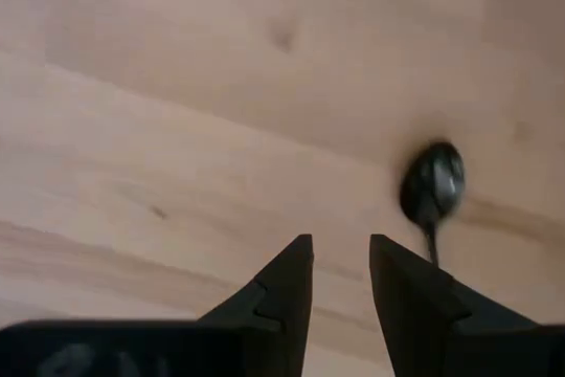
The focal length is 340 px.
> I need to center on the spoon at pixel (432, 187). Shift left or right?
right
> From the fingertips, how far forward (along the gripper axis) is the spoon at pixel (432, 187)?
7.9 centimeters
